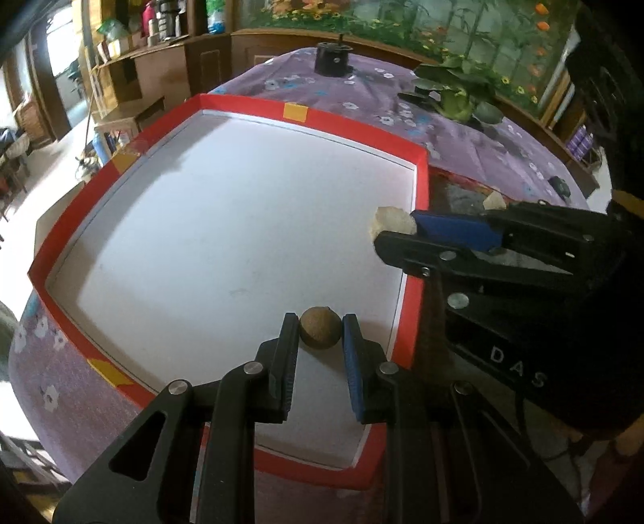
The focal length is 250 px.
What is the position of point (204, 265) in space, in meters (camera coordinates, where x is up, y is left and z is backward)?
(-0.001, 0.071, -0.142)

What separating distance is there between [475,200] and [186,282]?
0.837 feet

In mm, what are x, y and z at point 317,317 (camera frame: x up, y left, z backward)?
(-25, 1, -112)

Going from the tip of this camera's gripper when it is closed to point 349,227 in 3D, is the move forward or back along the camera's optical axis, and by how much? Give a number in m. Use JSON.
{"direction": "forward", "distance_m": 0.041}

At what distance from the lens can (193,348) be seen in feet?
0.385

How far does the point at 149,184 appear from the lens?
171 mm

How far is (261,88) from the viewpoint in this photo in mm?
290

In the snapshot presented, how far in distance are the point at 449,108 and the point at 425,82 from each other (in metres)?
0.062

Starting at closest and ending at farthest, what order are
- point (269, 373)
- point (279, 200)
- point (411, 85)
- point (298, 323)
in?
1. point (269, 373)
2. point (298, 323)
3. point (279, 200)
4. point (411, 85)

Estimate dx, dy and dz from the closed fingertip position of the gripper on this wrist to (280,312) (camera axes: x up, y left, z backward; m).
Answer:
(0.008, 0.021, -0.004)

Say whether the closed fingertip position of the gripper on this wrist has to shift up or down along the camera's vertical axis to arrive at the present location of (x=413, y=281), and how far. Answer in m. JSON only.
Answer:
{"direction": "up", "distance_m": 0.024}

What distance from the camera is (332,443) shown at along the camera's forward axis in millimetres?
103

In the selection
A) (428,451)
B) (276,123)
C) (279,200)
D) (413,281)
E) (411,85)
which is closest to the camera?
(428,451)

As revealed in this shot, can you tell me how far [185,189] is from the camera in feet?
0.565

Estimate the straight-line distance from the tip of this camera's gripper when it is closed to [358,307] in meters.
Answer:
0.028

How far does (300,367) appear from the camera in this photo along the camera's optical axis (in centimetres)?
12.1

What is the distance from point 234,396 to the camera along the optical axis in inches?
2.39

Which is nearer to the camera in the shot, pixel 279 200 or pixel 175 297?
pixel 175 297

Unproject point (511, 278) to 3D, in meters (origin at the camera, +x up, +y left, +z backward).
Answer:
(-0.005, -0.063, -0.063)

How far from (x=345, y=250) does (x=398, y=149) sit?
0.131 metres

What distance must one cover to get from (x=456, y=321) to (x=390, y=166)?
7.66 inches

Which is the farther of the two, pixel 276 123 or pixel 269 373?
pixel 276 123

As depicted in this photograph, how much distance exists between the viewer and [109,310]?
0.117 meters

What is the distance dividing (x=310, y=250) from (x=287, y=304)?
0.039 m

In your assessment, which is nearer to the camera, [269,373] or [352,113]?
[269,373]

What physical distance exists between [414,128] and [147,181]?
0.318m

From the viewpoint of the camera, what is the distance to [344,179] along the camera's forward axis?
0.651ft
